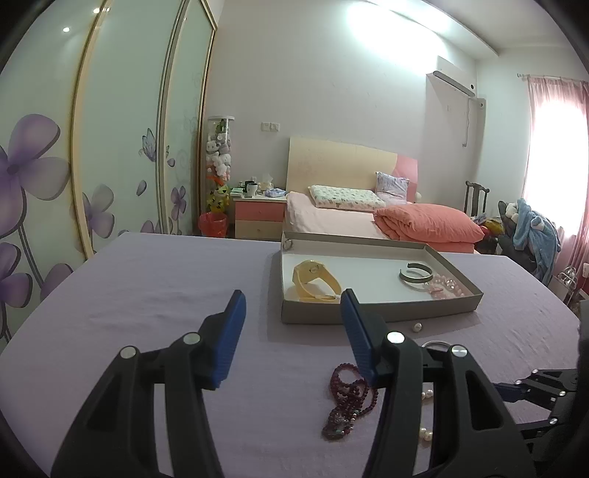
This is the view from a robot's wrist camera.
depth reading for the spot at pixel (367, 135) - 2.11m
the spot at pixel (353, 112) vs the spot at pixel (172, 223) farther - the spot at pixel (353, 112)
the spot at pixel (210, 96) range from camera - 1.79m
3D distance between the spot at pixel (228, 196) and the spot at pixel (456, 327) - 2.00m
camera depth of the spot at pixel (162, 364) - 0.06m
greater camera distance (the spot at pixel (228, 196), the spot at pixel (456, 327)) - the spot at pixel (228, 196)
